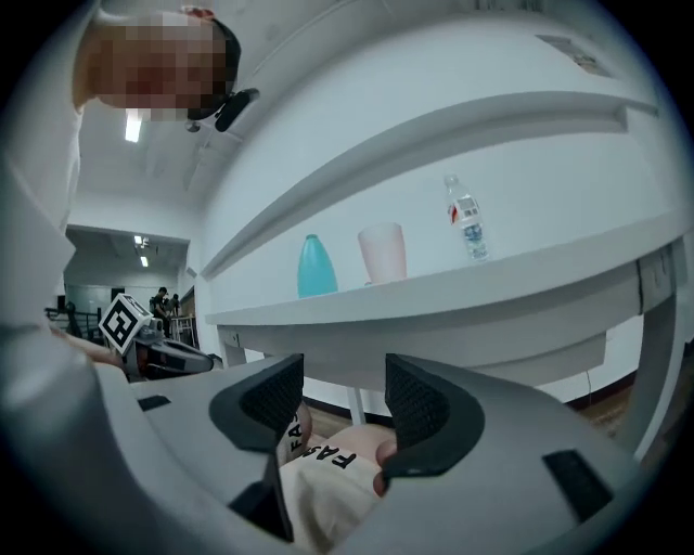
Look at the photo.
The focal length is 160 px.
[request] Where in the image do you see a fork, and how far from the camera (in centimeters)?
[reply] The camera can't see the fork from here.
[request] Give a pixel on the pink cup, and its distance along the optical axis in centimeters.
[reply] (382, 255), 24.1 centimetres
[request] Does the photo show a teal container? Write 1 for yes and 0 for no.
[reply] 1
